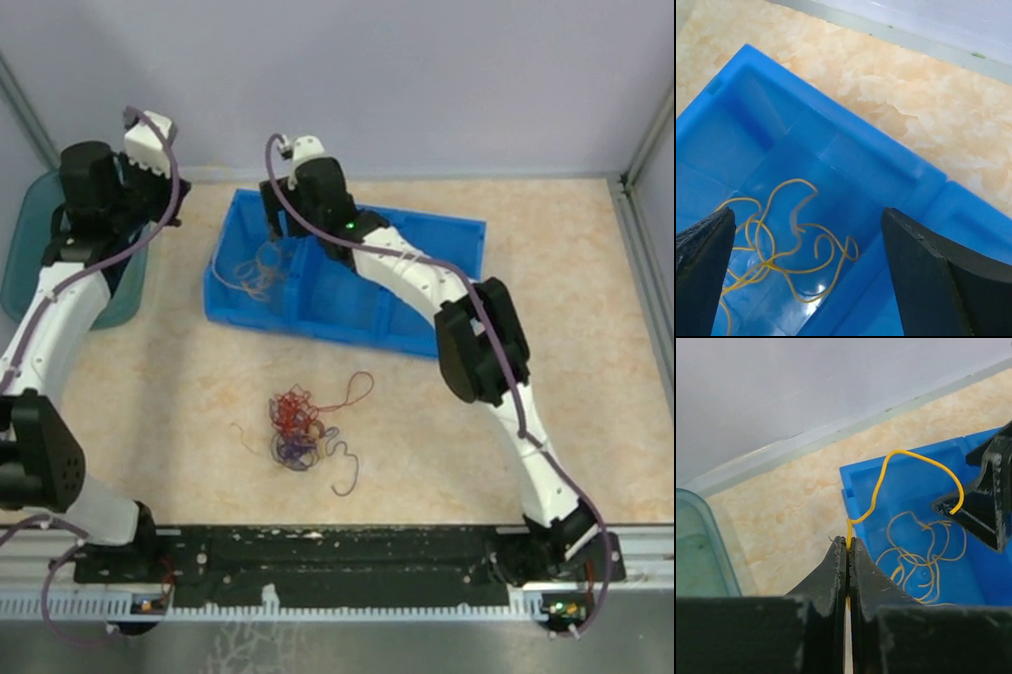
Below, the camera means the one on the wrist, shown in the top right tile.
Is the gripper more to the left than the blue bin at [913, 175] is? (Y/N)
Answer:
Y.
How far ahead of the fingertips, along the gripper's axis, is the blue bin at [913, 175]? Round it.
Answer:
2cm.
